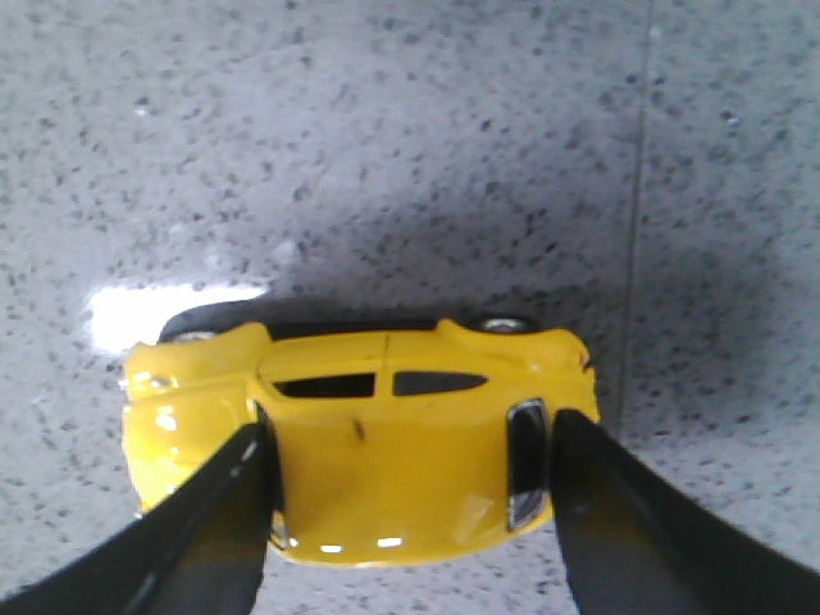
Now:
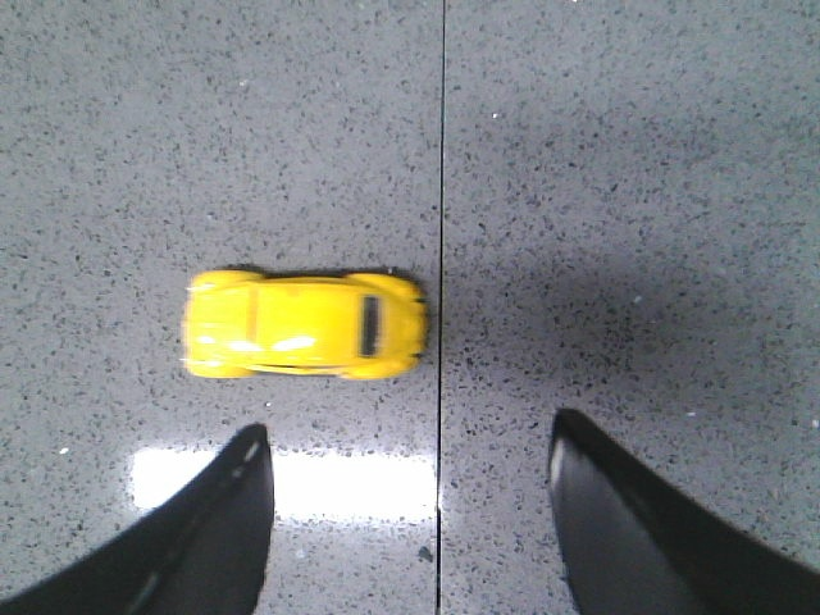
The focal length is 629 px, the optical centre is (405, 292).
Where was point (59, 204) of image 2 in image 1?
out of view
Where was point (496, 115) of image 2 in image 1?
out of view
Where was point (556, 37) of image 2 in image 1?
out of view
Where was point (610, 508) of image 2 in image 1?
on the gripper
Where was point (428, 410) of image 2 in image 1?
hidden
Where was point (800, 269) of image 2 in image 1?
out of view
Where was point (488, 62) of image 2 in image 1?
out of view
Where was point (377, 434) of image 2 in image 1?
hidden
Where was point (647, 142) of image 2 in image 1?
out of view
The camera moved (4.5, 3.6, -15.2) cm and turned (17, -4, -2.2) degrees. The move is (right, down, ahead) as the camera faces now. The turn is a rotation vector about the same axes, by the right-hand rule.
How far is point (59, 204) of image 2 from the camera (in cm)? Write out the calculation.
Match in image 1: out of view, so can't triangulate
Depth by eye ≈ 30.4 cm
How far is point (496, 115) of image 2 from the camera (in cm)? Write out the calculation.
Match in image 1: out of view, so can't triangulate
Depth by eye ≈ 29.5 cm
